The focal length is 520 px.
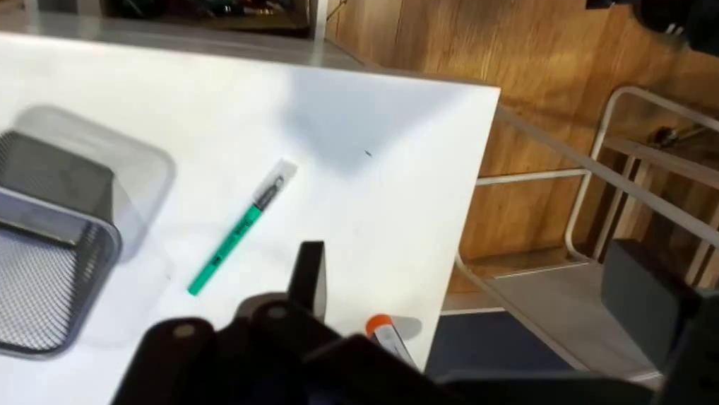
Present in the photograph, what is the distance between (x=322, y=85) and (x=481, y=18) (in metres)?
0.90

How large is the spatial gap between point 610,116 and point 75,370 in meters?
1.38

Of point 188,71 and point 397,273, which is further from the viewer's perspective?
point 397,273

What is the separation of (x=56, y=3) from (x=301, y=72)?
0.31m

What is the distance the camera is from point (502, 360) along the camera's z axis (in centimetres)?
123.5

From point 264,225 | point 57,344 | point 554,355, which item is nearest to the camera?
point 57,344

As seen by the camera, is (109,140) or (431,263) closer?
(109,140)

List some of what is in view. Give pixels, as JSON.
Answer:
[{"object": "mesh bin", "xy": [46, 171]}, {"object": "glue stick", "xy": [393, 342]}]

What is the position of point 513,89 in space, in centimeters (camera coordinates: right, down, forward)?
(37.6, -27.7, 126.3)

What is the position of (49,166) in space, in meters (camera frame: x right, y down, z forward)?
(-0.190, -0.022, 0.321)

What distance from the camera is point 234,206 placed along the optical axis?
40.0 centimetres

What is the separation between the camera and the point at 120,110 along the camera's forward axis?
1.145 feet

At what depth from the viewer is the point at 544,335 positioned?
1078mm

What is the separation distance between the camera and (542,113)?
1.32 meters

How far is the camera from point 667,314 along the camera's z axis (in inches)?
4.95

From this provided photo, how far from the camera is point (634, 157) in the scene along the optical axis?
4.537 feet

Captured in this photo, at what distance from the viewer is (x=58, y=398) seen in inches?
16.88

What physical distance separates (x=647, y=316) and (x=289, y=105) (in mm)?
293
